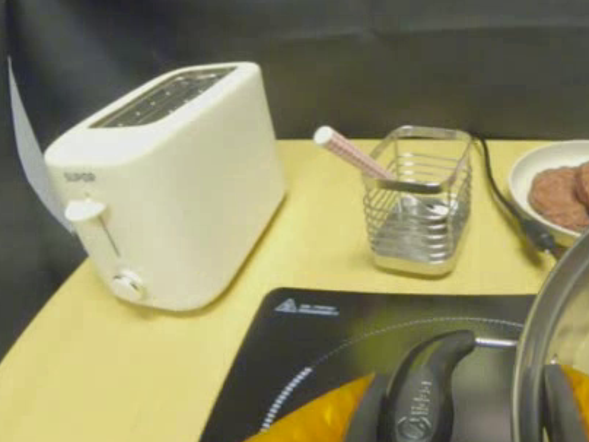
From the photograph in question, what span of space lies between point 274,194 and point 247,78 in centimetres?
15.8

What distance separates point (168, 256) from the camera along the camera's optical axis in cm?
39.5

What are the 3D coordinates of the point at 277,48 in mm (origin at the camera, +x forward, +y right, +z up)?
(617, -36, 267)

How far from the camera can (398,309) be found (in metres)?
0.348

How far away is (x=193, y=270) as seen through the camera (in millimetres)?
413

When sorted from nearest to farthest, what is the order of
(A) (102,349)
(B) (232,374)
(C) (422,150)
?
(B) (232,374)
(A) (102,349)
(C) (422,150)

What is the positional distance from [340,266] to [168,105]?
239 millimetres

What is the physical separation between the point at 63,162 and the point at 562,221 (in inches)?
18.56

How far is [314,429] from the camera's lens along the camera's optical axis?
0.389 ft

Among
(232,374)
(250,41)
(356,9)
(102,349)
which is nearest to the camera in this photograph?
(232,374)

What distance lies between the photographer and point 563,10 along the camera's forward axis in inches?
17.94

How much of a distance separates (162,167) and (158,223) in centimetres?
5.2

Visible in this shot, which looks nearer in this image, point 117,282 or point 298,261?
point 117,282

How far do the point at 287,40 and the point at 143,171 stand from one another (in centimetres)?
36.3

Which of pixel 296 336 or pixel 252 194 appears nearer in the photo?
pixel 296 336

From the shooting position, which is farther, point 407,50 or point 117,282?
point 407,50

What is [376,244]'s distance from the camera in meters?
0.435

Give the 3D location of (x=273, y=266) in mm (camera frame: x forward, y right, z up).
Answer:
(480, -23, -52)

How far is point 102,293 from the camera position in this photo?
483 mm

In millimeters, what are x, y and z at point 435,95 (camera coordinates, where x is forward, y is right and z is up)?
(592, 187, 195)

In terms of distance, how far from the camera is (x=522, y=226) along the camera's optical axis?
41.0cm

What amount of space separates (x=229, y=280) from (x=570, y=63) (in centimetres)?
51.5

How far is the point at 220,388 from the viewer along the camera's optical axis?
0.325 m
